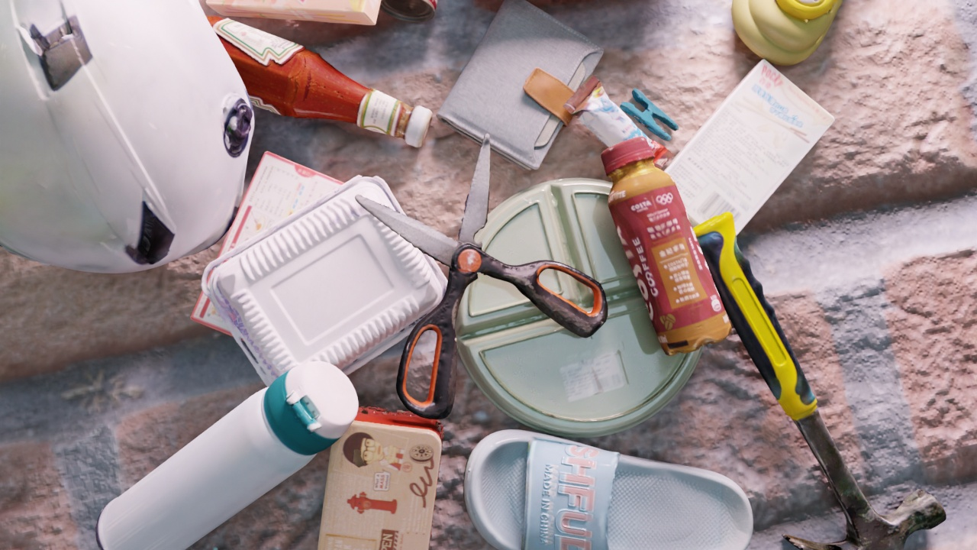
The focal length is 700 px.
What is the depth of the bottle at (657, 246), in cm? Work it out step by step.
Edges: (620, 142), (698, 348)
True size parallel to the image plane ≈ 18.0 cm
Size in pixels = sqrt((698 - 620)^2 + (348 - 142)^2) = 220 px
Depth = focal length * true size / size in pixels = 700 * 18.0 / 220 = 57.3 cm
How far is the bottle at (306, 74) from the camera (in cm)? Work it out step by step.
Edges: (215, 31), (431, 112)
True size parallel to the image plane ≈ 19.8 cm
Size in pixels = sqrt((431 - 215)^2 + (112 - 31)^2) = 231 px
Depth = focal length * true size / size in pixels = 700 * 19.8 / 231 = 60.0 cm
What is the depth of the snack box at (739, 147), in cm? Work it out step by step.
Edges: (802, 90), (690, 221)
True size parallel to the image plane ≈ 15.3 cm
Size in pixels = sqrt((802 - 690)^2 + (221 - 90)^2) = 172 px
Depth = focal length * true size / size in pixels = 700 * 15.3 / 172 = 62.3 cm
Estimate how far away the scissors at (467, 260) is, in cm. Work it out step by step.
Edges: (483, 139), (591, 336)
True size parallel to the image plane ≈ 17.8 cm
Size in pixels = sqrt((591 - 483)^2 + (336 - 139)^2) = 225 px
Depth = focal length * true size / size in pixels = 700 * 17.8 / 225 = 55.4 cm
